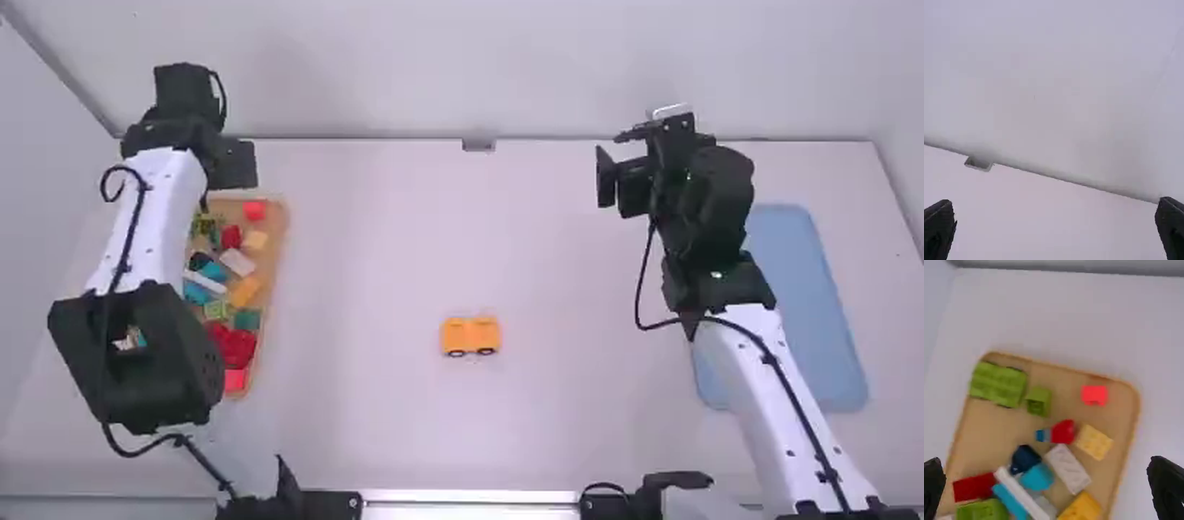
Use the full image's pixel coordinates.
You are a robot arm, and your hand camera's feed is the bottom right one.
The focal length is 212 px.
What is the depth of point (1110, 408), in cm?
29.4
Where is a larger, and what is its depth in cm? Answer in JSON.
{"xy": [998, 384], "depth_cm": 32.8}
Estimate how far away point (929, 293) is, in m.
0.387
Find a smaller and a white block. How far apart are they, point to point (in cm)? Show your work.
Smaller: pixel (1039, 402), depth ≈ 30.4 cm
White block: pixel (1068, 468), depth ≈ 28.8 cm
Offset in the image plane ≈ 9.8 cm
Depth offset = 30.4 - 28.8 = 1.6 cm
Straight-line distance = √(offset in the image plane² + depth offset²) = √(9.8² + 1.6²) = 9.9 cm
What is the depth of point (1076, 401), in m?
0.310
